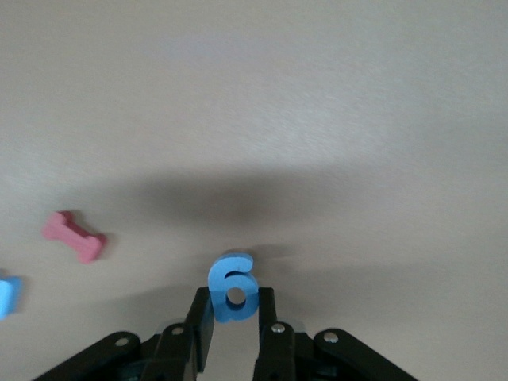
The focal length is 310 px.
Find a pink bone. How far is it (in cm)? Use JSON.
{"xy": [74, 235], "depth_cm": 16.5}
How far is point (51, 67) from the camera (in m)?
0.17
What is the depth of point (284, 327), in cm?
11.7
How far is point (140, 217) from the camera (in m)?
0.17
